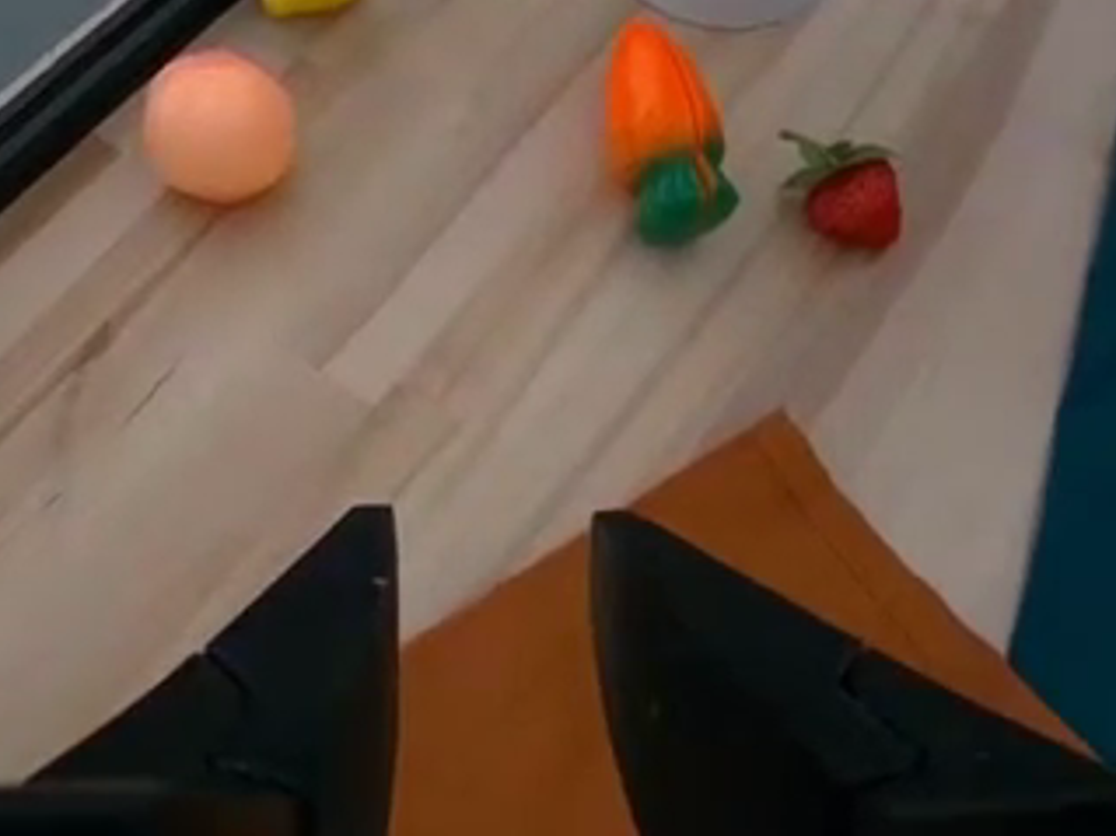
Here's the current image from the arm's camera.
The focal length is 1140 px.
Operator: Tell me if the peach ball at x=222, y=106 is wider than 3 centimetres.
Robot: Yep.
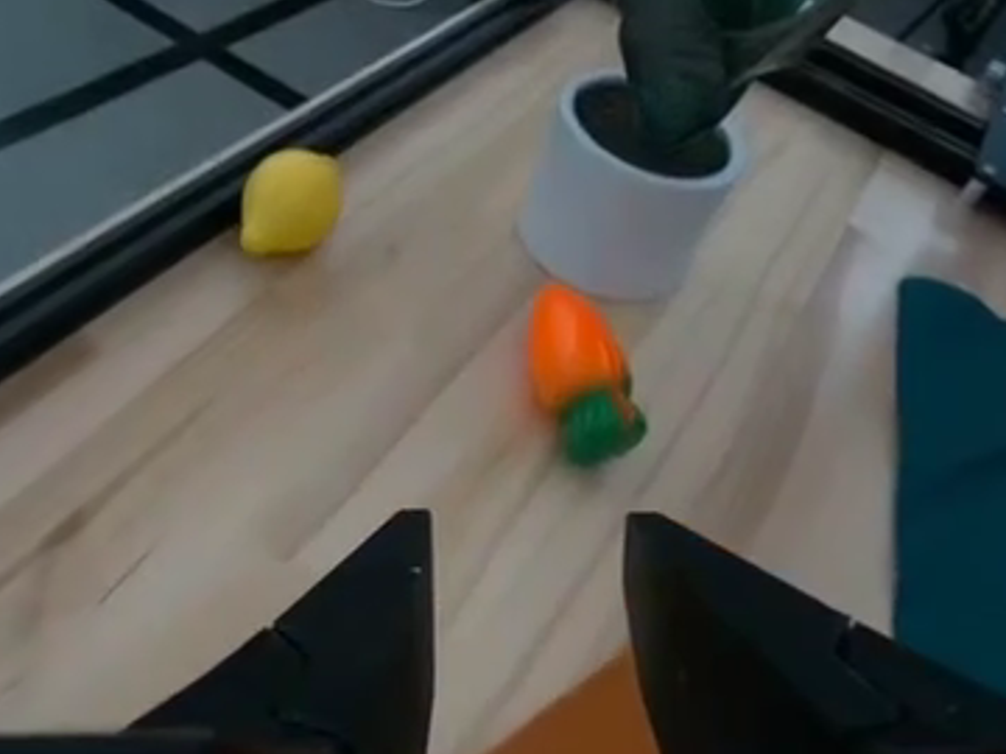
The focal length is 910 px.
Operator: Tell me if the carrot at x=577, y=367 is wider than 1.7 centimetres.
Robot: Yep.
